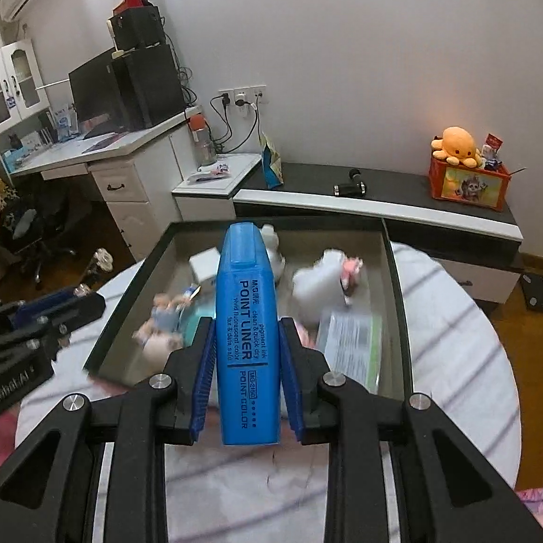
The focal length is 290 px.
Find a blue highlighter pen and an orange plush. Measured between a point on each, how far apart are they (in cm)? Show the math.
Blue highlighter pen: pixel (245, 291), depth ~ 11.5 cm
Orange plush: pixel (457, 147), depth ~ 76.5 cm
Difference in the image plane ~ 84.3 cm
Depth difference = 76.5 - 11.5 = 65.0 cm
Total distance = sqrt(difference in the image plane**2 + depth difference**2) = sqrt(84.3**2 + 65.0**2) = 106.4 cm
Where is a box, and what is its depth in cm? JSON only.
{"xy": [457, 183], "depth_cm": 83.5}
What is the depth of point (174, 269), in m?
0.388
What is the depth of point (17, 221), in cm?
144.3
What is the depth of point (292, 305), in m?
0.311
